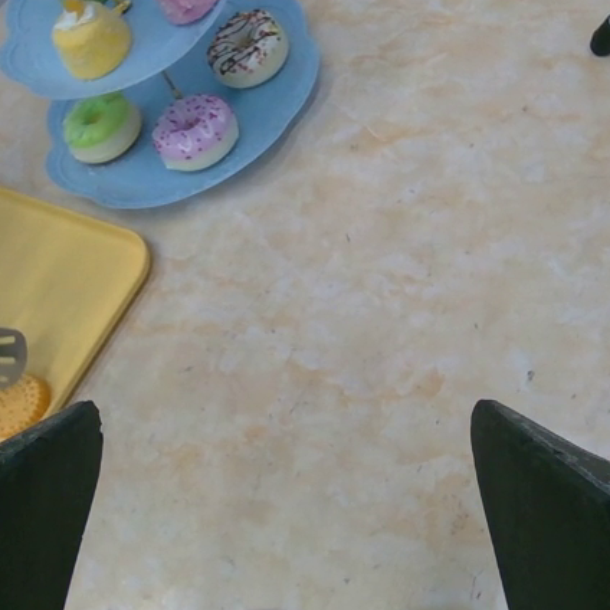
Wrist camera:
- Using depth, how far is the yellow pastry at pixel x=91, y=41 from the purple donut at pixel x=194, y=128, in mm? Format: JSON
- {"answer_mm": 95}
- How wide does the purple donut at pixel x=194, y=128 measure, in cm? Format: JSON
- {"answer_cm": 6.6}
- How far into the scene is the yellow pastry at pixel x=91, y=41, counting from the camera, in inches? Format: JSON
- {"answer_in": 17.1}
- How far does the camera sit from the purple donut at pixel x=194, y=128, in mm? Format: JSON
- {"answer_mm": 487}
